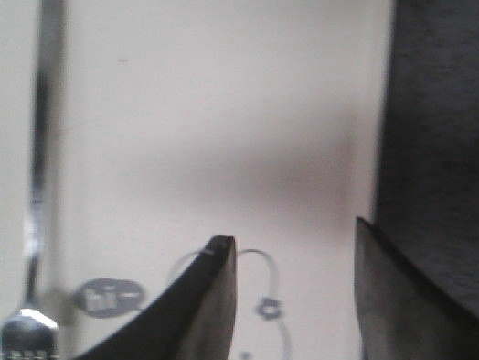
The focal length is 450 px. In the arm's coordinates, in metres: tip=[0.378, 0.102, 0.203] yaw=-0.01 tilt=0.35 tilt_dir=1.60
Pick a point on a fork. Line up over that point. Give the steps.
Fork: pixel (29, 332)
Going straight down, the gripper lands at: (302, 213)
Error right in the image: about -0.114 m
Error up in the image: about -0.044 m
Image right, in the arm's axes = (cos(yaw), sin(yaw)) = (cos(-0.01), sin(-0.01)) = (1.000, -0.010)
Image up, in the arm's axes = (-sin(yaw), cos(yaw)) = (0.010, 1.000)
Move = error right * image right + error up * image up = -0.114 * (1.000, -0.010) + (-0.044) * (0.010, 1.000) = (-0.114, -0.043) m
Goal = tip + move = (0.378, 0.102) + (-0.114, -0.043) = (0.264, 0.059) m
Distance to move = sqrt((-0.114)^2 + (-0.043)^2) = 0.122 m
Lined up before moving (within 0.02 m)? 0.122 >= 0.02, so no
